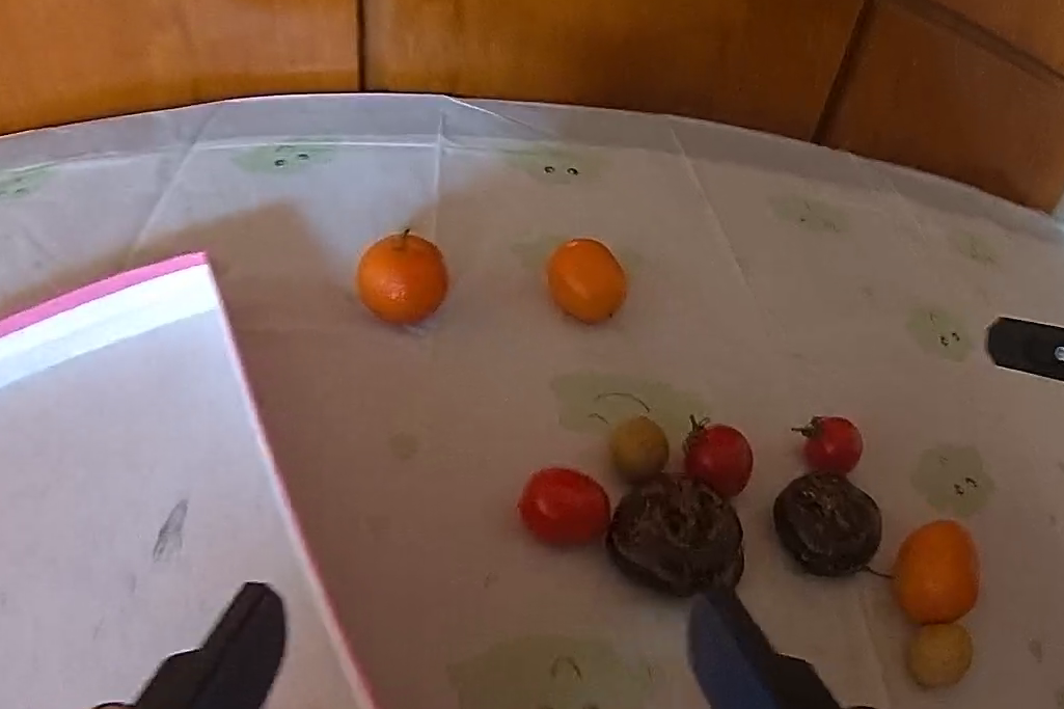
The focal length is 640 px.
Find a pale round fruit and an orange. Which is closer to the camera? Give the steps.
Pale round fruit: pixel (943, 652), depth: about 18.8 cm
Orange: pixel (584, 276), depth: about 27.9 cm
Comparison: 18.8 < 27.9
Closer to the camera: pale round fruit
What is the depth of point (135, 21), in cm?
36.3
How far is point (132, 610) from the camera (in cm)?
18.5
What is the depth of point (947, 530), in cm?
20.0
